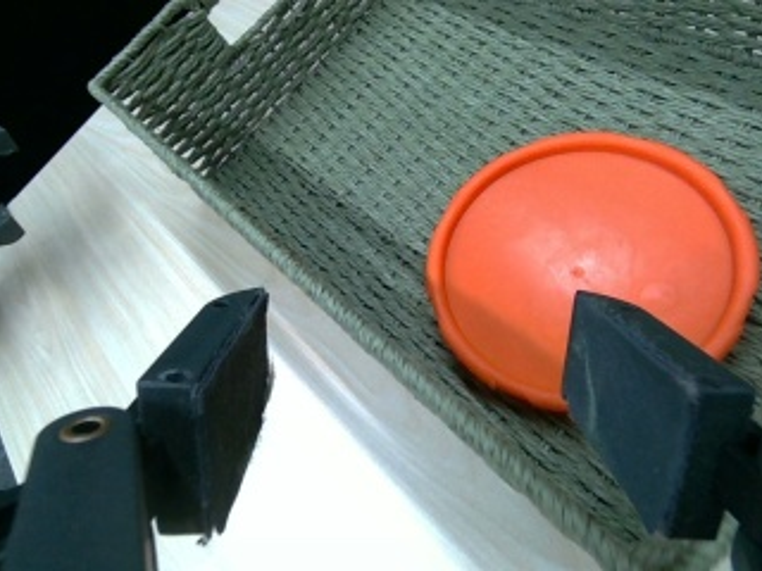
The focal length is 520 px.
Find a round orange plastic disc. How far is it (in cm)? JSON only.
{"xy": [591, 212], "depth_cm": 26.5}
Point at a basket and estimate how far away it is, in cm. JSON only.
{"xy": [327, 124], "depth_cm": 39.4}
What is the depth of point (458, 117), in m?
0.348
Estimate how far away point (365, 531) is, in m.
0.265
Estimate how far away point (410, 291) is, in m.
0.308
